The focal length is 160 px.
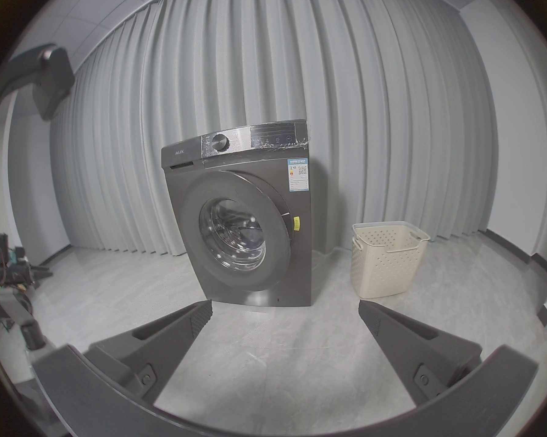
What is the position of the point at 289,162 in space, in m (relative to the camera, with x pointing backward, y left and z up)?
(-0.507, -0.050, 0.186)

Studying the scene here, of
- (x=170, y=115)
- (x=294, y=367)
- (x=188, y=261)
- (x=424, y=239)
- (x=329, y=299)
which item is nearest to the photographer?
(x=294, y=367)

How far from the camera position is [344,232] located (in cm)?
115.0

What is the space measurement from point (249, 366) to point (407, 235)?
1.05m

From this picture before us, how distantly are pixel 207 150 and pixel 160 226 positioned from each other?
3.641 ft

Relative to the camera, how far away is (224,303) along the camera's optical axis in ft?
2.68

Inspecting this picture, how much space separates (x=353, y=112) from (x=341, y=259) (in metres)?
1.03

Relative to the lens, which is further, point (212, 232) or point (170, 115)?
point (170, 115)

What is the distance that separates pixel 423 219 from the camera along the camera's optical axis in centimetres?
101.6

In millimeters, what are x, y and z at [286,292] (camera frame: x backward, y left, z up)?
(-704, -59, -350)

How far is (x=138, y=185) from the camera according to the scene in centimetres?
115.1

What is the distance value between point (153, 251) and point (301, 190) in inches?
68.49

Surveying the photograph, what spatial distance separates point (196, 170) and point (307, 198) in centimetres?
42.8

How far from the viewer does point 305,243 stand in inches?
23.70

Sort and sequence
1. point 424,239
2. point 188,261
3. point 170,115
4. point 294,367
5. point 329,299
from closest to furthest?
point 294,367 < point 424,239 < point 329,299 < point 170,115 < point 188,261

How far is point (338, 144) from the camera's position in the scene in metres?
0.97

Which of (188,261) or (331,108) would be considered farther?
(188,261)

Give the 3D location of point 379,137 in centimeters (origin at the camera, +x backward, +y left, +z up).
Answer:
(-86.2, -70.5, 54.8)

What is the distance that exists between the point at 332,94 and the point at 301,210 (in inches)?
34.03

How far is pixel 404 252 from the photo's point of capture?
59.1cm

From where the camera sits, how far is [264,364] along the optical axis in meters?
0.48

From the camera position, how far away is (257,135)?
48.9 centimetres

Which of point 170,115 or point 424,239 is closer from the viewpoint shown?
point 424,239
